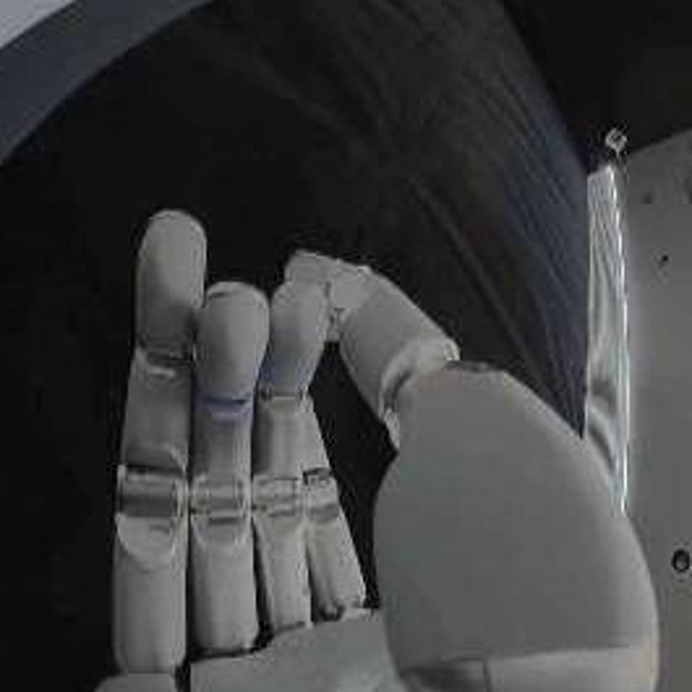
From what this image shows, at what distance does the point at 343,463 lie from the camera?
2.115 ft

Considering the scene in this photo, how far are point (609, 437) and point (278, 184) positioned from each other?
6.085ft

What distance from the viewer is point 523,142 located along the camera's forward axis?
148.5cm

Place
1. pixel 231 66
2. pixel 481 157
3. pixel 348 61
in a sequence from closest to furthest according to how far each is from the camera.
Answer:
pixel 231 66
pixel 348 61
pixel 481 157

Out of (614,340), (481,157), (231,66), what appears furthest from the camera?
(614,340)

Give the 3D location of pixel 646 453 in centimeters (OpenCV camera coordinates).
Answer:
(155.8, 39.0, 136.6)

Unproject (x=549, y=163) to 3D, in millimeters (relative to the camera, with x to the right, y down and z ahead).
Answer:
(1106, -856, 1685)

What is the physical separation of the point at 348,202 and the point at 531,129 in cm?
141.4

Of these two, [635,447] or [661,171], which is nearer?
[635,447]

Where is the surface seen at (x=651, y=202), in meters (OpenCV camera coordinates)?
(2.126, -0.915, 1.864)

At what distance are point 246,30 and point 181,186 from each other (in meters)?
0.383

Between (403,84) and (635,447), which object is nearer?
(403,84)

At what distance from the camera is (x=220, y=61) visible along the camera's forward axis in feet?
2.098

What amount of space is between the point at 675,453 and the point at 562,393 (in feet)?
2.366

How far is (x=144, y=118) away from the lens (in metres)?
0.516

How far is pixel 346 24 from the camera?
34.73 inches

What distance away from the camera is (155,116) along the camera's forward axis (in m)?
0.536

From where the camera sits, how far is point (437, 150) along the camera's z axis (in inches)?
40.69

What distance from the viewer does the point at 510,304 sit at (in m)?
1.167

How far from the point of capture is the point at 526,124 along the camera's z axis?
1.557m

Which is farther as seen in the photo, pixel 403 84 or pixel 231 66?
pixel 403 84

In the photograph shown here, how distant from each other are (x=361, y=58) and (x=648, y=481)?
76.08 inches

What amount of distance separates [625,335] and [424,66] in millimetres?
1686
